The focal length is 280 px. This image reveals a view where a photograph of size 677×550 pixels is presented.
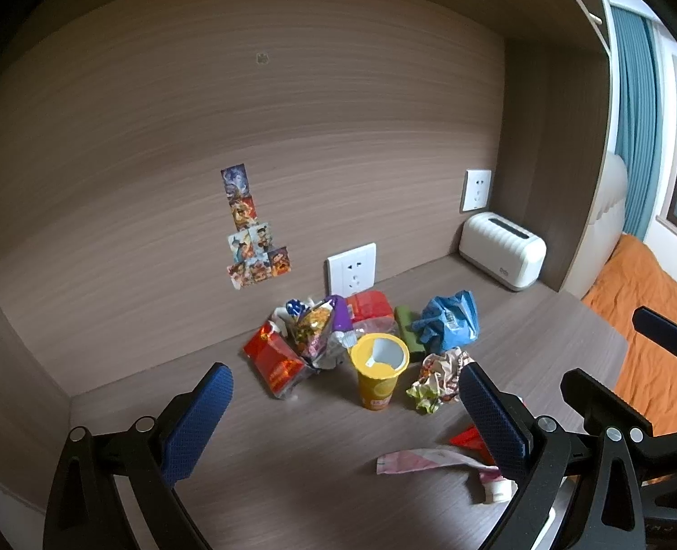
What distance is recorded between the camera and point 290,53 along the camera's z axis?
0.234m

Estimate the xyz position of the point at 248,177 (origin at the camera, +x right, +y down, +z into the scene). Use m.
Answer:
(-0.102, -0.112, 0.294)

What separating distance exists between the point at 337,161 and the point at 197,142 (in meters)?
0.174

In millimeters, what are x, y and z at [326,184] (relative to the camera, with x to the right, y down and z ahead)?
(-16, -117, 347)

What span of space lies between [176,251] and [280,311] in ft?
0.548

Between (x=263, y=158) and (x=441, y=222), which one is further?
(x=441, y=222)

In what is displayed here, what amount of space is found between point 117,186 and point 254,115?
0.553ft

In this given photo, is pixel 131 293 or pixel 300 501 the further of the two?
pixel 131 293

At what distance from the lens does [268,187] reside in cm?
31.2

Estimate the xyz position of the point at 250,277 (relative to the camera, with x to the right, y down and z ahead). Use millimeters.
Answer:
(-118, 3, 363)

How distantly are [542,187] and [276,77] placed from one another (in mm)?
494

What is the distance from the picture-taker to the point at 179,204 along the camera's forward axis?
10.53 inches

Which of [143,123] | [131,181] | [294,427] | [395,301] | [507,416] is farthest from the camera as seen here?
[395,301]

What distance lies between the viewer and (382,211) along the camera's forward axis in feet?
1.361

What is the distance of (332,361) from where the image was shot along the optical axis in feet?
1.025

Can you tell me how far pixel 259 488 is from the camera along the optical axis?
21.7 centimetres

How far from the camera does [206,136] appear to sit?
0.806ft

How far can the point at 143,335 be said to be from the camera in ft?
1.031

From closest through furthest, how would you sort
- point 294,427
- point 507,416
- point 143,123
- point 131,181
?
point 507,416 → point 143,123 → point 131,181 → point 294,427

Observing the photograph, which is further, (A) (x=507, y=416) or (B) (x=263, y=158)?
(B) (x=263, y=158)

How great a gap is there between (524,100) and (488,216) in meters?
0.265

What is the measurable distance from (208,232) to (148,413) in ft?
0.850

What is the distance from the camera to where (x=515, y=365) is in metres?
0.323
